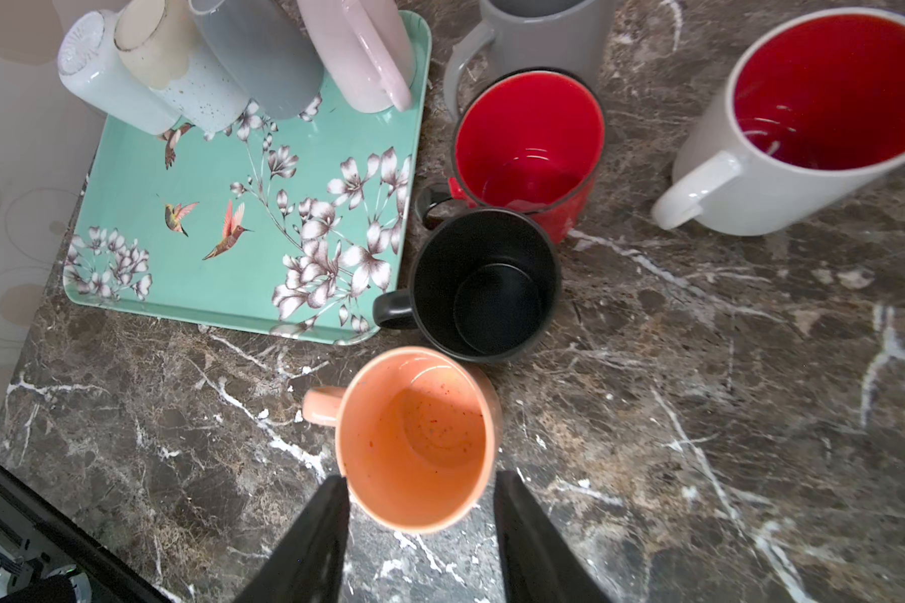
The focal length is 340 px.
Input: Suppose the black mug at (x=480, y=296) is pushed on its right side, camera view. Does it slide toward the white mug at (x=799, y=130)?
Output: no
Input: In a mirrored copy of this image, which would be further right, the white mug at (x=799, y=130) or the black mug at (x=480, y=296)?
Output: the black mug
